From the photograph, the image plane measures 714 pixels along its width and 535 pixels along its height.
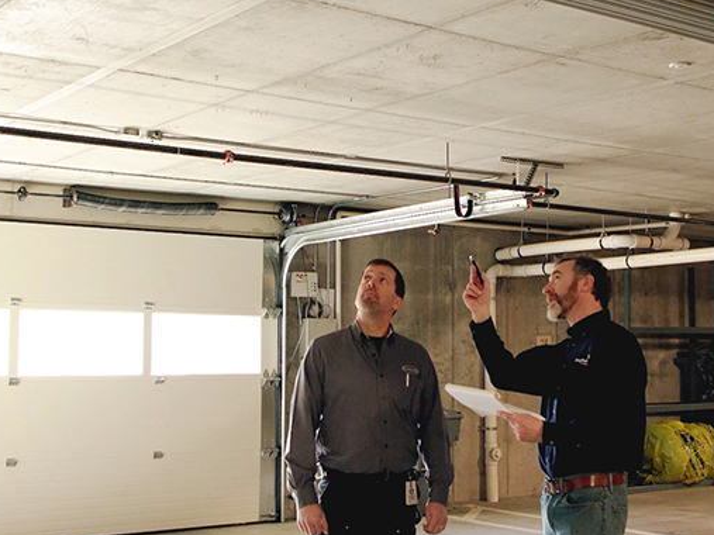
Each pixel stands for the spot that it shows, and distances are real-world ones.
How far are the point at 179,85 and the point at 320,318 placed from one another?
436cm

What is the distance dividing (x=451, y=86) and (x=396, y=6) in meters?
1.24

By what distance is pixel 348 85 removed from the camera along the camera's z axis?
16.6 feet

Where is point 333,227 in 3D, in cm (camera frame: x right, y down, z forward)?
(-19, -33, 844)

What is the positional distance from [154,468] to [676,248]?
205 inches

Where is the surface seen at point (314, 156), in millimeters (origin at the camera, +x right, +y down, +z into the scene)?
(-286, -752, 7033)

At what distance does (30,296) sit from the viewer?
26.1ft

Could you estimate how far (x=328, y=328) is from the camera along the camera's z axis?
30.3 feet

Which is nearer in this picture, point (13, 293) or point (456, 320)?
point (13, 293)

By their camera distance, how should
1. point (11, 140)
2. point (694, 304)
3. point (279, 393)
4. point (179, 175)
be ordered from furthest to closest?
point (694, 304) → point (279, 393) → point (179, 175) → point (11, 140)

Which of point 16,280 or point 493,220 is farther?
point 493,220

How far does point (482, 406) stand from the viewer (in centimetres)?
346

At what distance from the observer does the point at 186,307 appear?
8672 mm

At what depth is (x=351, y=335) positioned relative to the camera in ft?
12.2

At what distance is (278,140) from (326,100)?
3.72 feet

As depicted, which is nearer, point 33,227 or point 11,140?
point 11,140

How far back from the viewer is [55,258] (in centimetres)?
806

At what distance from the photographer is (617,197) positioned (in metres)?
8.82

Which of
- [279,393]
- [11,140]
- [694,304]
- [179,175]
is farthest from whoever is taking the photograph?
[694,304]

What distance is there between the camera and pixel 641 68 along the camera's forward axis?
4684 mm

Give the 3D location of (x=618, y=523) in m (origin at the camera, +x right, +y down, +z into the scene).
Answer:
(0.82, 0.80, 3.21)

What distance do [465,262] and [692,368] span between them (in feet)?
10.6

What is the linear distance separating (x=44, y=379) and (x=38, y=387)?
0.08m
